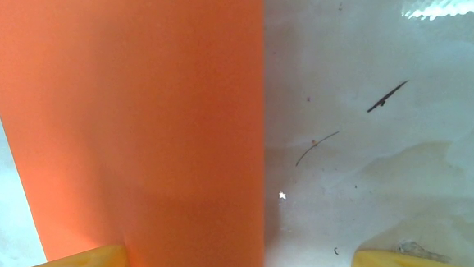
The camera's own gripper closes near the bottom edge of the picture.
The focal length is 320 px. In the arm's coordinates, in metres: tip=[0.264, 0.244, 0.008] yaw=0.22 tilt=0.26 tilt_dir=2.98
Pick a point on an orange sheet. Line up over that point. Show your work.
Orange sheet: pixel (121, 44)
Going straight down, the gripper lands at: (247, 253)
Gap right in the image ≈ -0.033 m
Gap up in the image ≈ 0.060 m
Image right, in the arm's axes = (cos(yaw), sin(yaw)) = (cos(0.22), sin(0.22)) = (0.976, 0.218)
Image up, in the arm's axes = (-sin(yaw), cos(yaw)) = (-0.218, 0.976)
Move = gap right · image right + gap up · image up = -0.033 · (0.976, 0.218) + 0.060 · (-0.218, 0.976) = (-0.045, 0.051) m
Goal = tip + move = (0.264, 0.244) + (-0.045, 0.051) = (0.219, 0.295) m
Distance to move = √((-0.045)² + 0.051²) = 0.068 m
Already lined up (within 0.02 m)? 0.068 ≥ 0.02, so no
